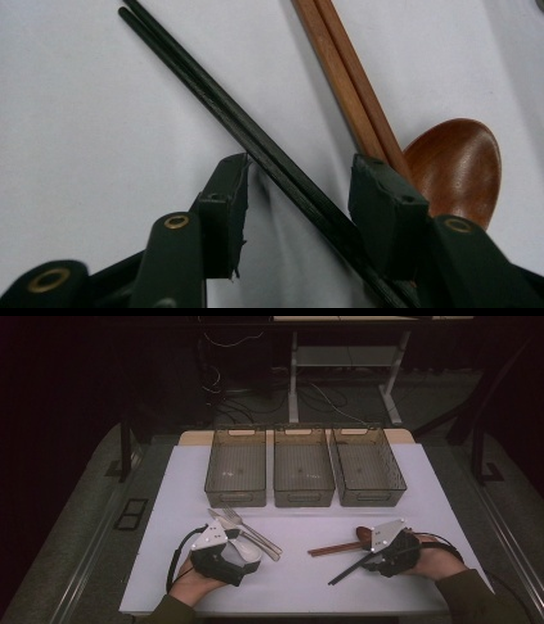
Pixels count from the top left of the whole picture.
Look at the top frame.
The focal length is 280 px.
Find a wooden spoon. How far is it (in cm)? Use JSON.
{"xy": [459, 167], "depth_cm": 10.1}
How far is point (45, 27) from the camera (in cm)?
11.0
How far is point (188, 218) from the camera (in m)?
0.062
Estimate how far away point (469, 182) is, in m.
0.100
